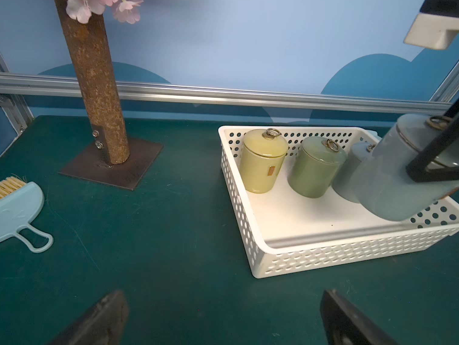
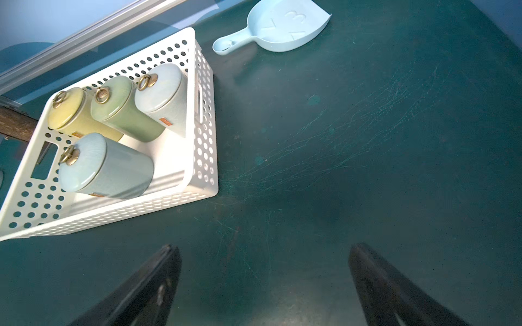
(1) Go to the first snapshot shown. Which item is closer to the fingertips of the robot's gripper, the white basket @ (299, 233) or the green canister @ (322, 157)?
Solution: white basket
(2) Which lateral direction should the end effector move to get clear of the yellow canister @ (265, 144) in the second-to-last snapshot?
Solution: left
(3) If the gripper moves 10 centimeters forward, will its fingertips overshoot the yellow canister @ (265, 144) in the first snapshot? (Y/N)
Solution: N.
